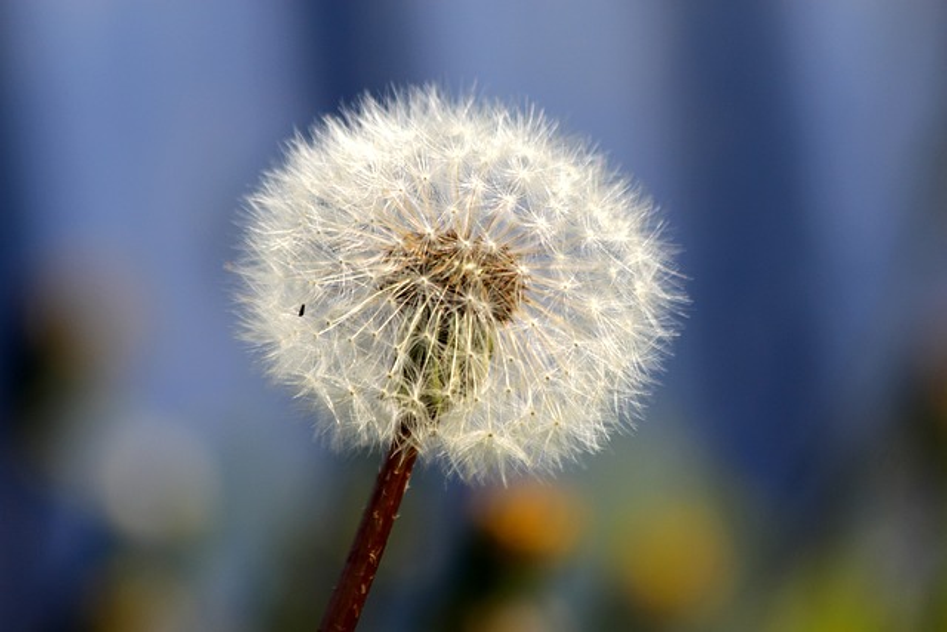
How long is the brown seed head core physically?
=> 1.4 cm.
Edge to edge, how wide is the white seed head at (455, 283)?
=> 4.4 cm.
